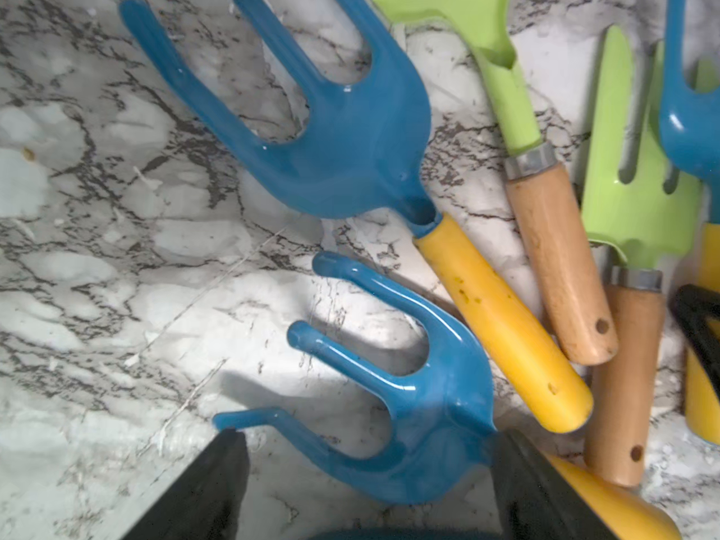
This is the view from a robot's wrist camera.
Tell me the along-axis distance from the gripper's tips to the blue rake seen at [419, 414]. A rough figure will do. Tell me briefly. The blue rake seen at [419, 414]: 4 centimetres.
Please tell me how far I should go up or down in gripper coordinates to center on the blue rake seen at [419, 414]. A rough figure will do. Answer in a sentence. Move 4 centimetres down.
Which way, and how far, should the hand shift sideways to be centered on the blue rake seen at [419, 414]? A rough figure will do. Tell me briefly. Maybe 2 centimetres right.
